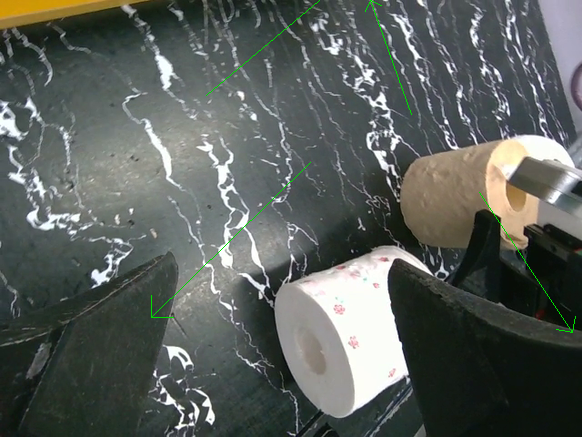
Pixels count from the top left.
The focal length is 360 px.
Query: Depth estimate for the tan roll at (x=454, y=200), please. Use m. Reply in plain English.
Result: About 0.361 m from the camera.
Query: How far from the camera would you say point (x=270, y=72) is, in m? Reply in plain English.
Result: Point (x=270, y=72) sits about 0.342 m away.
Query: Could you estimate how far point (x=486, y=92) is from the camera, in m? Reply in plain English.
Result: The depth is 0.535 m.
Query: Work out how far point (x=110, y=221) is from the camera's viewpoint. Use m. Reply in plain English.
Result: Roughly 0.263 m from the viewpoint.
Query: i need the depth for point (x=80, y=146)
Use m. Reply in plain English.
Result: 0.256 m or so.
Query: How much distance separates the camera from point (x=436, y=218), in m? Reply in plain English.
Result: It's roughly 0.387 m from the lens.
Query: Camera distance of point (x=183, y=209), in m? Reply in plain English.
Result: Around 0.292 m.
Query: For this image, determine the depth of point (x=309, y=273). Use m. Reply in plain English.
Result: About 0.352 m.
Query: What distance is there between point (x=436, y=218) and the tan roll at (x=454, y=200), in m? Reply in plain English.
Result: About 0.033 m.
